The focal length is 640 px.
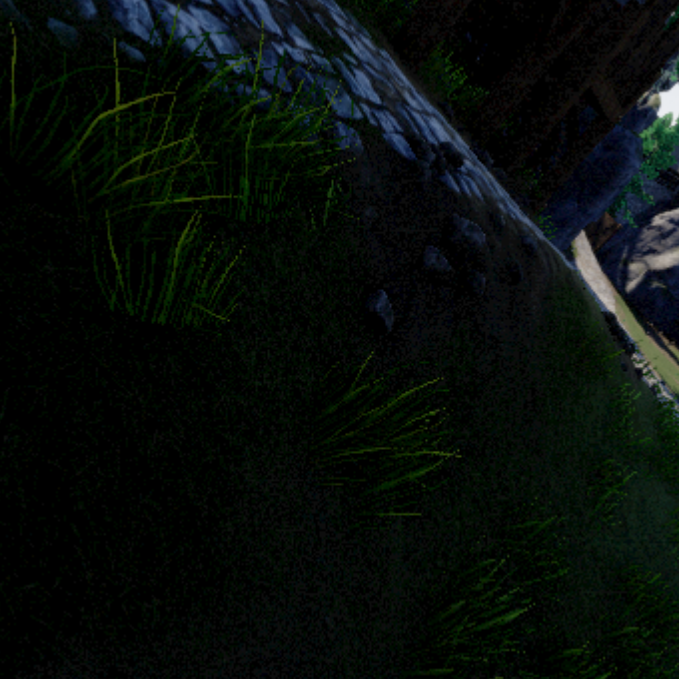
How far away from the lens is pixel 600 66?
10.4m

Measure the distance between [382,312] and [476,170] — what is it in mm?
2832

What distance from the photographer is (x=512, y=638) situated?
13.8ft

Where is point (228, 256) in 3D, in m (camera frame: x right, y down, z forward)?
(-0.44, -0.34, 2.69)

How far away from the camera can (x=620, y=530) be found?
674 cm

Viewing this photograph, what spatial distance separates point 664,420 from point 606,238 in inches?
1107

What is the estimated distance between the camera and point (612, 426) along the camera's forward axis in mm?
7066

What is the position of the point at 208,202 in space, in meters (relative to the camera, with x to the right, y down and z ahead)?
(-0.50, -0.54, 2.63)

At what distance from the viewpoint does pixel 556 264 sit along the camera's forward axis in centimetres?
642

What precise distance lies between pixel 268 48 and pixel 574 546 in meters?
4.66

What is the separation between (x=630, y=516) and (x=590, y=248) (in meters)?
31.7

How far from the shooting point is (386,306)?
12.1ft

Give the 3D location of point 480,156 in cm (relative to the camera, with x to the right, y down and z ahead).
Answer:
(169, -217, 749)

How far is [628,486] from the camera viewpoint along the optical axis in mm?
7611

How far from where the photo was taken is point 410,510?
370 cm

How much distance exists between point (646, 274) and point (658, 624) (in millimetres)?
36533

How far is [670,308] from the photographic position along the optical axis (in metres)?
37.6
